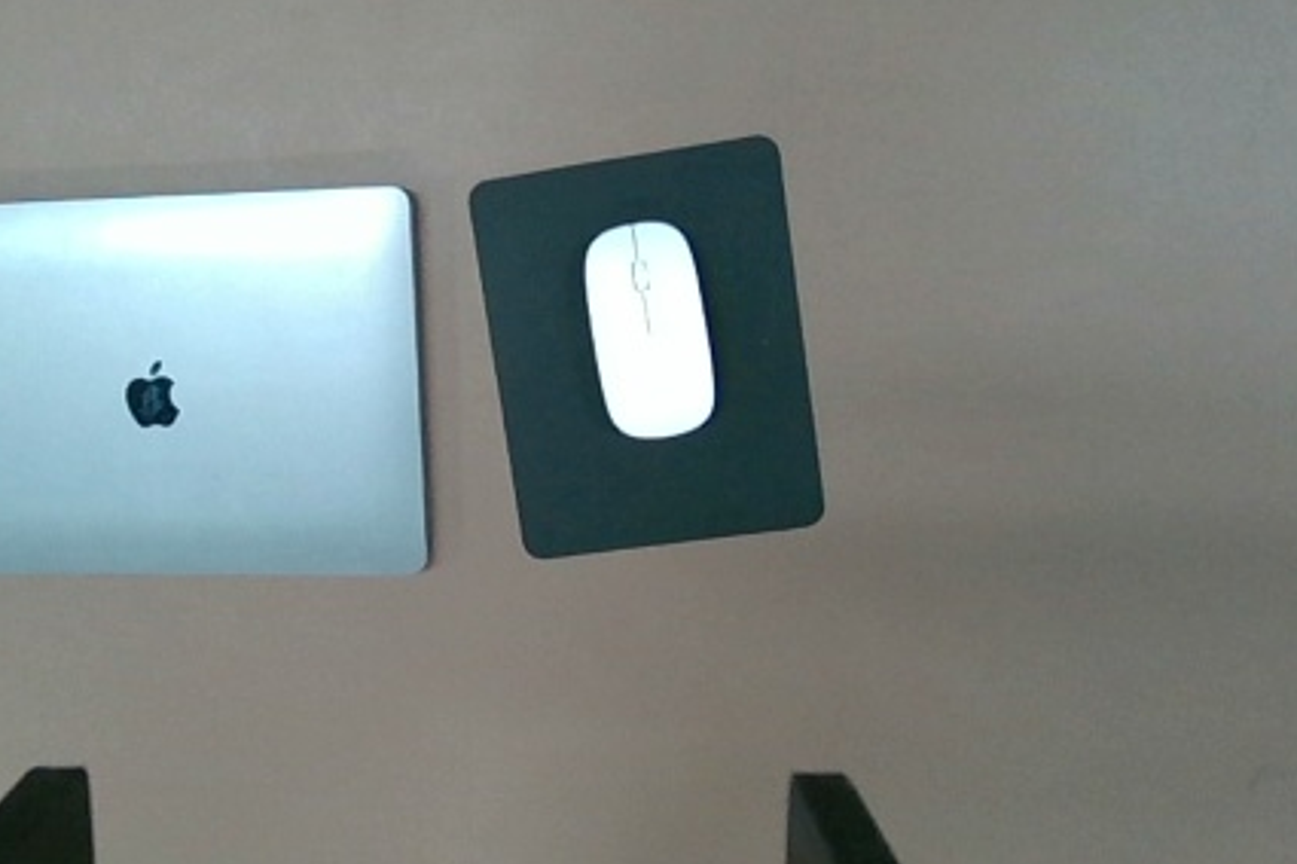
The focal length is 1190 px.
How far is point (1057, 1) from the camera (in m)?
0.588
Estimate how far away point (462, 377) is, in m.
0.648
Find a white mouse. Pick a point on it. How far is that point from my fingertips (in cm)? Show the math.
Where the fingertips would meet: pixel (439, 836), depth ≈ 16.4 cm
White mouse: pixel (642, 282), depth ≈ 61.1 cm
Ahead = object depth − fingertip depth = 61.1 − 16.4 = 44.7 cm
Right of the fingertips ≈ 7.7 cm
Down from the fingertips ≈ -11.7 cm
Straight-line distance = √(ahead² + right² + down²) = √(44.7² + 7.7² + (-11.7)²) = 46.8 cm
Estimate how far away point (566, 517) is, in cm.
65.2
